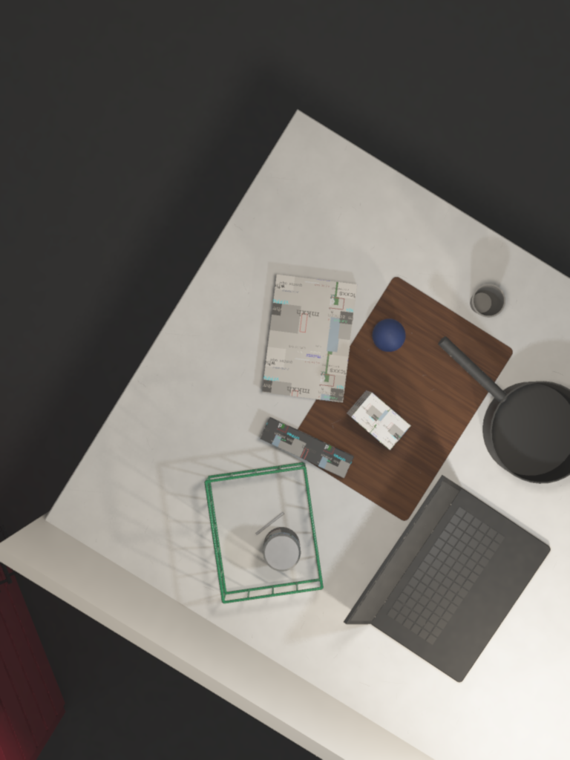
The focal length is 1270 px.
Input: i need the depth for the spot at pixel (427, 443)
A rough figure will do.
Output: The spot at pixel (427, 443) appears at a camera distance of 8ft.
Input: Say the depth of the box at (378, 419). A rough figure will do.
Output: The box at (378, 419) appears at a camera distance of 8ft.
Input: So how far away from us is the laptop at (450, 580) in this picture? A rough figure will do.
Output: In camera coordinates, the laptop at (450, 580) has a depth of 8ft.
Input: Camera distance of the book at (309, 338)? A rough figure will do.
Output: The range from the camera to the book at (309, 338) is 8ft.
